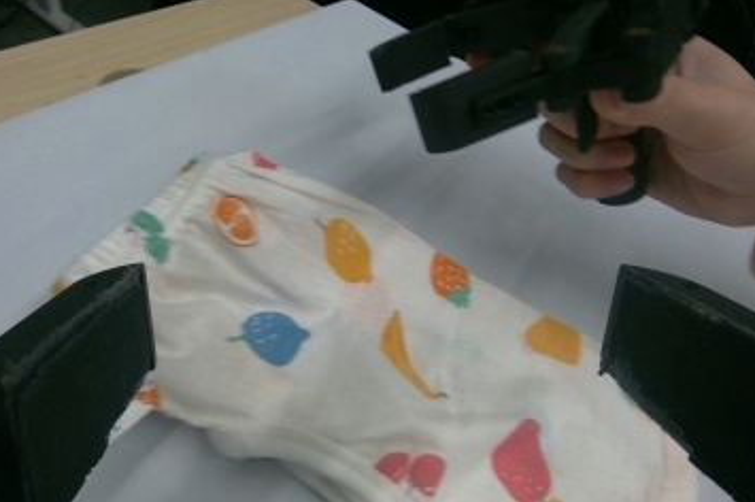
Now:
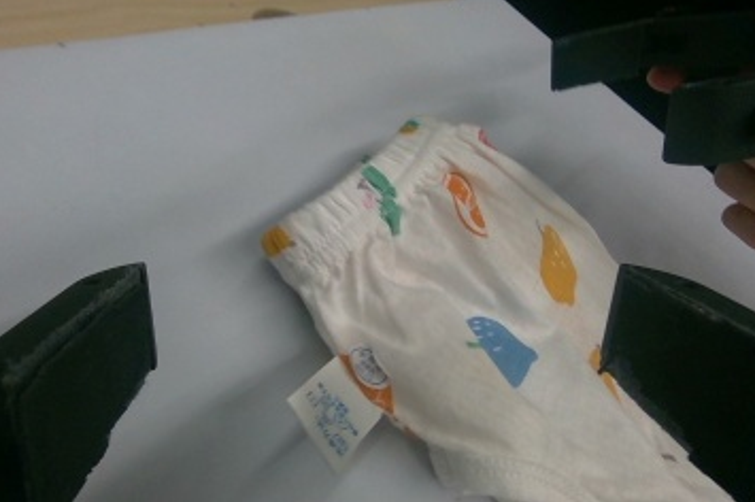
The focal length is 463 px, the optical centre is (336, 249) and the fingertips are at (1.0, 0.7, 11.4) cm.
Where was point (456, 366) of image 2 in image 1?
[214, 360]
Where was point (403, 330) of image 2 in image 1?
[167, 340]
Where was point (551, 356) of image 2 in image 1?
[326, 332]
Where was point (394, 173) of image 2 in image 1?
[165, 211]
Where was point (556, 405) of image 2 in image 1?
[319, 373]
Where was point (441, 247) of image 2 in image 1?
[208, 264]
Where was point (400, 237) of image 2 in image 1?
[168, 263]
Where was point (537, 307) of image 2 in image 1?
[318, 292]
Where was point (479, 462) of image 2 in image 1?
[227, 432]
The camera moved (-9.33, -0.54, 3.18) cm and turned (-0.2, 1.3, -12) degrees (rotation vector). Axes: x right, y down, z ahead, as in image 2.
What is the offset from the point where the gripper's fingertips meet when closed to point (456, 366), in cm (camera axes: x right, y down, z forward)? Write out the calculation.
In image 1: (214, 360)
Lens distortion: small
Corrected for the turn = (214, 360) rotated by (0.2, -1.3, 12) degrees = (182, 330)
Disparity in x = 182 - 456 = -274 px
Pixels from centre = 182 - 336 = -154 px
Depth = (focal length × move right - pixels from centre × move ahead) / disparity = (463 × (-9.33) - (-154) × 3.18) / (-274) = (-4319.79 - (-489.72)) / (-274) = -3830.07 / (-274) = 14.0 cm
Right of the camera = (x - centre x) × depth / focal length = (456 - 336) × 14.0 / 463 = 3.6 cm
Down from the camera = (y - centre y) × depth / focal length = (366 - 249) × 14.0 / 463 = 3.5 cm
Offset = (right, down, depth) - fingertips = (3.6, 3.5, 14.0) - (1.0, 0.7, 11.4) = (2.6, 2.8, 2.6) cm
Would the fingertips close on that exact spot? no
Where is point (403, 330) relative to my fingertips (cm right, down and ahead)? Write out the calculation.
In image 1: (167, 340)
Lens distortion: small
Corrected for the turn = (167, 340) rotated by (0.2, -1.3, 12) degrees = (140, 301)
Disparity in x = 140 - 403 = -263 px
Pixels from centre = 140 - 336 = -196 px
Depth = (focal length × move right - pixels from centre × move ahead) / disparity = (463 × (-9.33) - (-196) × 3.18) / (-263) = (-4319.79 - (-623.28)) / (-263) = -3696.51 / (-263) = 14.1 cm
Right of the camera = (x - centre x) × depth / focal length = (403 - 336) × 14.1 / 463 = 2.0 cm
Down from the camera = (y - centre y) × depth / focal length = (330 - 249) × 14.1 / 463 = 2.5 cm
Offset = (right, down, depth) - fingertips = (2.0, 2.5, 14.1) - (1.0, 0.7, 11.4) = (1.0, 1.8, 2.7) cm
Would the fingertips close on that exact spot? no
